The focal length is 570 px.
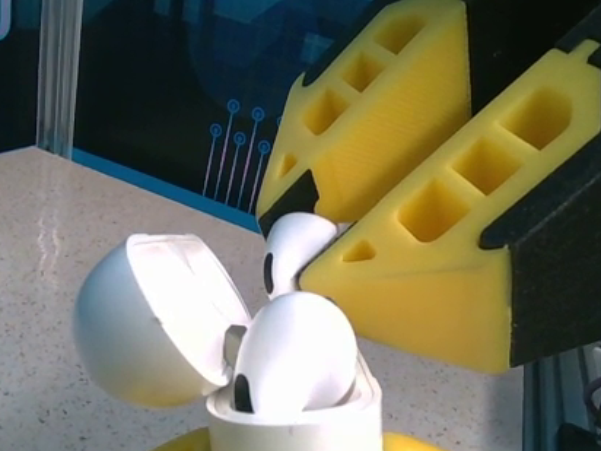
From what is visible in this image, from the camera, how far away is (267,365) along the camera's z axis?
65 mm

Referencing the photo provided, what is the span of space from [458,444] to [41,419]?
312 mm

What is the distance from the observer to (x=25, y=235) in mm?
581

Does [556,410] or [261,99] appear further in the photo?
[261,99]

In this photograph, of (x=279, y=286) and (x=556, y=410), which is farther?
(x=556, y=410)

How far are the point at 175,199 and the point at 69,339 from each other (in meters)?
0.363

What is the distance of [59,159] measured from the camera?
789 millimetres

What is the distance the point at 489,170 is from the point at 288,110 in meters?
0.052

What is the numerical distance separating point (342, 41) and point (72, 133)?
2.640 ft

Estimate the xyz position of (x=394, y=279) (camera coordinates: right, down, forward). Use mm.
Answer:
(16, 9, 95)

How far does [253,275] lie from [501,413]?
28.5 centimetres

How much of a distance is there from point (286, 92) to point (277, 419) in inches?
27.27

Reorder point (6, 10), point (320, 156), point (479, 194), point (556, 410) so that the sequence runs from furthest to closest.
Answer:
point (6, 10), point (556, 410), point (320, 156), point (479, 194)

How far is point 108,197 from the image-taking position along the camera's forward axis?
28.08 inches

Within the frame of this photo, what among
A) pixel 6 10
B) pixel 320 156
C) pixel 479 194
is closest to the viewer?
pixel 479 194

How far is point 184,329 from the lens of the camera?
63 mm

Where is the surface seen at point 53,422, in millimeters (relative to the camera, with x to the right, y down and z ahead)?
(-166, 132, 370)

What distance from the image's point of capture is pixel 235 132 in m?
0.767

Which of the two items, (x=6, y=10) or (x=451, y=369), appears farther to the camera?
(x=6, y=10)

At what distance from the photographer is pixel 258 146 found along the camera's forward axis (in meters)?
0.762

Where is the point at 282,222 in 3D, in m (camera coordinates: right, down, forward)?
(-0.004, 0.000, 0.116)

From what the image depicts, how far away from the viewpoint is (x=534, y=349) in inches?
4.18

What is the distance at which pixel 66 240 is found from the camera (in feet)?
1.950
